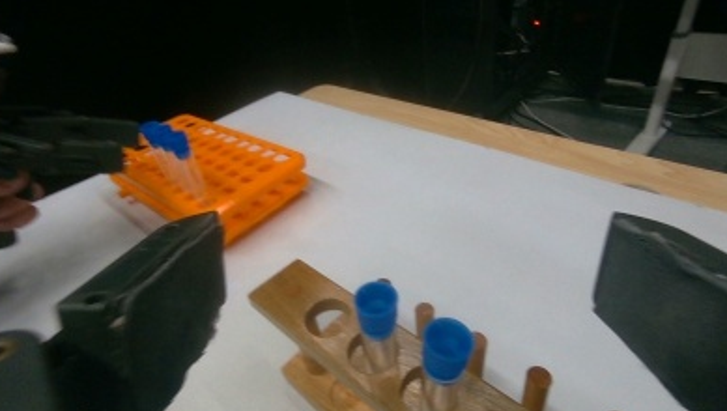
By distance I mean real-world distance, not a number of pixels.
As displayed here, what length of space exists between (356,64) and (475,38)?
1.711 feet

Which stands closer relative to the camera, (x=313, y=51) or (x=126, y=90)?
(x=126, y=90)

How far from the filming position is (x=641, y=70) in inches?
73.70

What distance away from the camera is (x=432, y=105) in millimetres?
1688

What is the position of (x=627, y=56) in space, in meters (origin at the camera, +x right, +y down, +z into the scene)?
(1.235, -0.697, 1.879)

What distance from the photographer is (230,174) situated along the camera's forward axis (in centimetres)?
40.3

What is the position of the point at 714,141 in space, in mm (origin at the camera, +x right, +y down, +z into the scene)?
(1288, -236, 1466)

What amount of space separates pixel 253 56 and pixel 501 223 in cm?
131.2

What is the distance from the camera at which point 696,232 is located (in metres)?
0.317

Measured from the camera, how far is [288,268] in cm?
22.5

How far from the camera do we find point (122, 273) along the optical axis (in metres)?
0.064

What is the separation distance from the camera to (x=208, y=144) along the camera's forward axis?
0.459m

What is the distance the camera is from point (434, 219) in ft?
1.225

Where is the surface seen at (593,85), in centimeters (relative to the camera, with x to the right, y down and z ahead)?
(88.5, -46.4, 154.8)

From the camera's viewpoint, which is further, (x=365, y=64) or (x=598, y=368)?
(x=365, y=64)

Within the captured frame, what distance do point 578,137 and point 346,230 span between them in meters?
1.575

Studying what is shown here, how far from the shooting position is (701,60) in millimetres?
1333

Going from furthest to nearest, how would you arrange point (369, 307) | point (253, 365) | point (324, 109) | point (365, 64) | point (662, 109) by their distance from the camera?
point (365, 64) > point (662, 109) > point (324, 109) > point (253, 365) > point (369, 307)

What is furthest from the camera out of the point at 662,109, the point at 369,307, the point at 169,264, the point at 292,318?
the point at 662,109

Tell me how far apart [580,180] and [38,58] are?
3.759ft

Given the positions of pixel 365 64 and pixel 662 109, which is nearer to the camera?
pixel 662 109

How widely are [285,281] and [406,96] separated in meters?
1.594

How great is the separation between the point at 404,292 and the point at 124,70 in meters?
1.124
